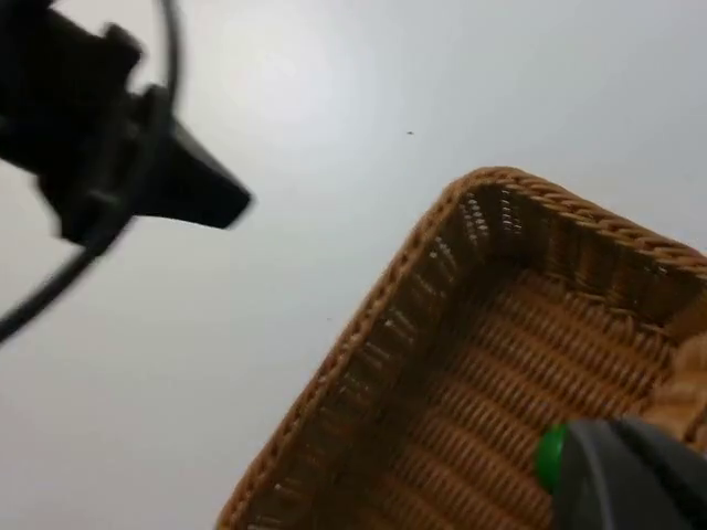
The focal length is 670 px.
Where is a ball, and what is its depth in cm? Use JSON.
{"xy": [549, 455], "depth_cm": 38.6}
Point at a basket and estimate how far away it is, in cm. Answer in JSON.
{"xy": [365, 366], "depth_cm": 42.7}
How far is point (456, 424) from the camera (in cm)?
42.9
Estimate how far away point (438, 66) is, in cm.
52.5
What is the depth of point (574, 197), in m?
0.39
